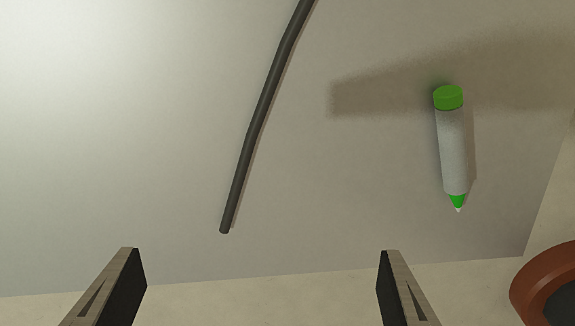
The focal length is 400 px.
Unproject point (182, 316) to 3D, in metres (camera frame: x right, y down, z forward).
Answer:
(-0.083, 0.121, 0.319)

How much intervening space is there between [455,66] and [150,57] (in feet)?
0.544

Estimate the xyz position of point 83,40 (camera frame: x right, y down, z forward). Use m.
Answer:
(-0.104, -0.062, 0.205)

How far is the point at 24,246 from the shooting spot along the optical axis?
0.273 m

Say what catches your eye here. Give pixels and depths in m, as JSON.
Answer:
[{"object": "marker", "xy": [452, 142], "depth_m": 0.233}]

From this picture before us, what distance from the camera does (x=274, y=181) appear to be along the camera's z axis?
25.7cm

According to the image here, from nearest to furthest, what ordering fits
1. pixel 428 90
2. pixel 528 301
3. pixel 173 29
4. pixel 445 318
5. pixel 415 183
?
pixel 173 29 → pixel 428 90 → pixel 415 183 → pixel 528 301 → pixel 445 318

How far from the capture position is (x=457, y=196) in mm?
256

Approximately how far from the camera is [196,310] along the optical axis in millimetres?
316

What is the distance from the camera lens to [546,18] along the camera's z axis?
214mm

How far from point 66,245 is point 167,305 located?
0.285 feet

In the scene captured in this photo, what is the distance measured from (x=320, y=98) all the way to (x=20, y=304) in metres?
0.269

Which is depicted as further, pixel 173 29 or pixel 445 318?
pixel 445 318

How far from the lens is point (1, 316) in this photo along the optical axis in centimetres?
30.7

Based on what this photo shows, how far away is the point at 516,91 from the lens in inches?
9.24

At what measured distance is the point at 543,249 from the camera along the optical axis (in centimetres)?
30.4

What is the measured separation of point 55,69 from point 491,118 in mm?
248

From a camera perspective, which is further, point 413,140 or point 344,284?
point 344,284
